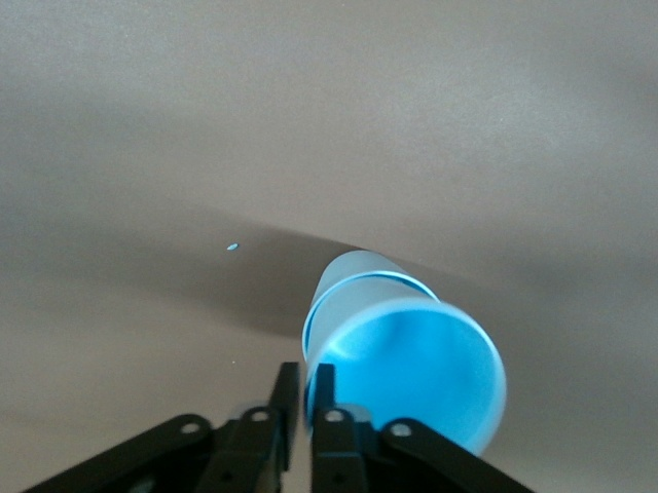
Where along the depth axis is the held cup at <412, 375>, counting from the camera in cm? Number only.
20.4

Need depth of the spot at <454, 17> from the camera. [cm] Number only.
23.7

The spot at <491, 264> or the spot at <97, 150>, farther from camera?
spot at <491, 264>

distance from camera to the outer cup at <343, 278> in cm? Number only.
21.5

Between the held cup at <412, 375> and the outer cup at <343, 278>, how far is it in cm? Number only.
6.1

what depth is the spot at <424, 193> at
[cm] Number only.
26.6

Find the distance between the spot at <586, 267> and the camera. [cm] Number only.
29.0

What's the camera's distance to the spot at <438, 351> in cm? Number only.
19.9

